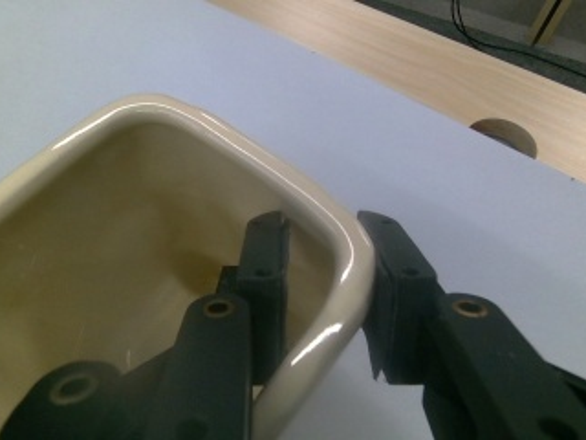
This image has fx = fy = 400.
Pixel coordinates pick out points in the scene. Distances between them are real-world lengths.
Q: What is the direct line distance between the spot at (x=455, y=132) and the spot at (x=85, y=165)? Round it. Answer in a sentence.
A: The distance of the spot at (x=455, y=132) from the spot at (x=85, y=165) is about 0.23 meters.
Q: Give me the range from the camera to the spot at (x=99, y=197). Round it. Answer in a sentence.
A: The camera sees the spot at (x=99, y=197) at a depth of 0.13 meters.
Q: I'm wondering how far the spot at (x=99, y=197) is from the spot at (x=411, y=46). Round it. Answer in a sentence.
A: A straight line from the spot at (x=411, y=46) to the spot at (x=99, y=197) would be 0.31 meters long.
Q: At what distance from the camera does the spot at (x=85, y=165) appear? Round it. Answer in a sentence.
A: From the lens, the spot at (x=85, y=165) is about 0.12 meters away.
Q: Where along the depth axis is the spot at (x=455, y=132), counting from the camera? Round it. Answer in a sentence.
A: The distance between the lens and the spot at (x=455, y=132) is 0.27 meters.
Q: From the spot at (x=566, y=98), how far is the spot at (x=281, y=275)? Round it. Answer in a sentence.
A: Measured in 3D, the distance from the spot at (x=566, y=98) to the spot at (x=281, y=275) is 0.34 meters.
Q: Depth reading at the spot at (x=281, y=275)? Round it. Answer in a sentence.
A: The camera's distance to the spot at (x=281, y=275) comes out to 0.08 meters.
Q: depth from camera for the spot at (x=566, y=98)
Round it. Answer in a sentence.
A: The depth of the spot at (x=566, y=98) is 0.31 meters.
